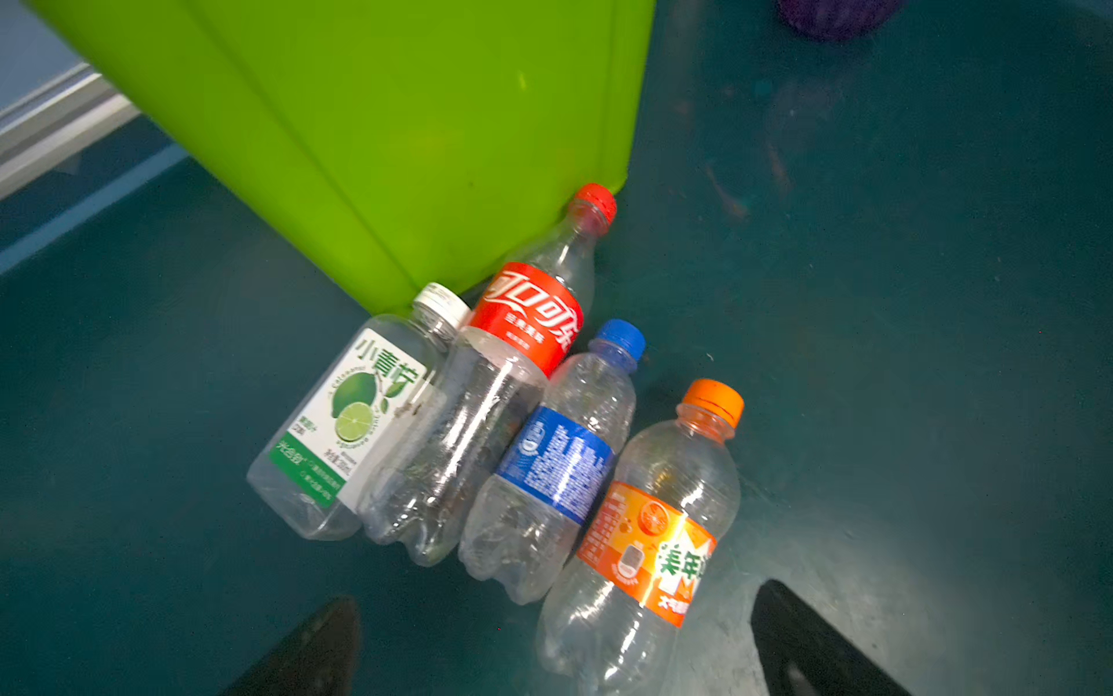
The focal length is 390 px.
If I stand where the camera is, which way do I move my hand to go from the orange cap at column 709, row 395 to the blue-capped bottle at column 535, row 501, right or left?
Left
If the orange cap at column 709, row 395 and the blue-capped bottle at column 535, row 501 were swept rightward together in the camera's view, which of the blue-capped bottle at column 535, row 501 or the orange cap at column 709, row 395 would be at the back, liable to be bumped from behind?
The blue-capped bottle
